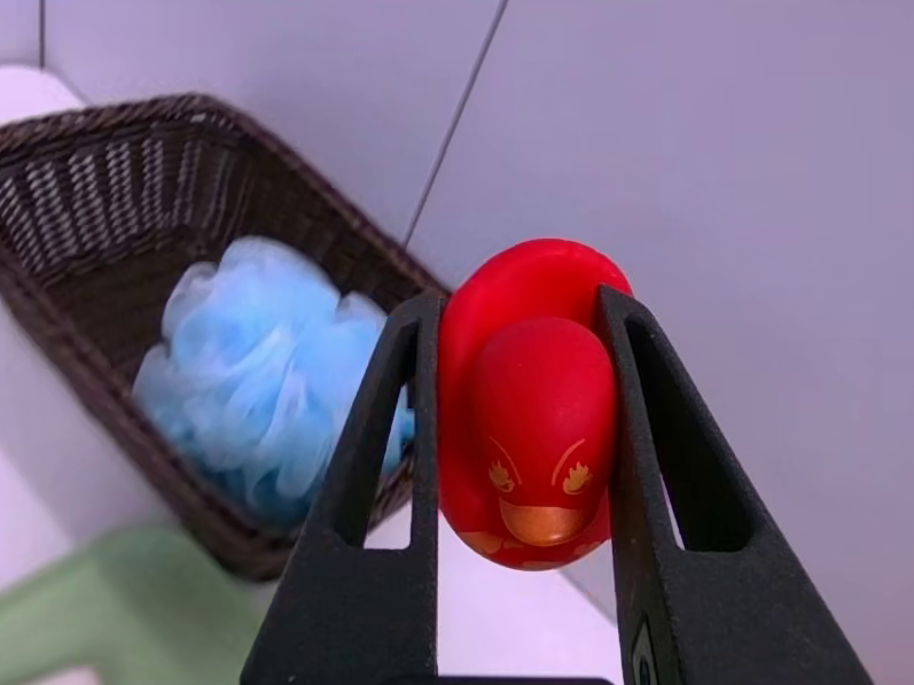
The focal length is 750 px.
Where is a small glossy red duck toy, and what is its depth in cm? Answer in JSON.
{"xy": [525, 371], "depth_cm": 9.0}
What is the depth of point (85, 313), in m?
0.447
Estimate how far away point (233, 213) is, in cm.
50.5
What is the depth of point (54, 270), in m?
0.451
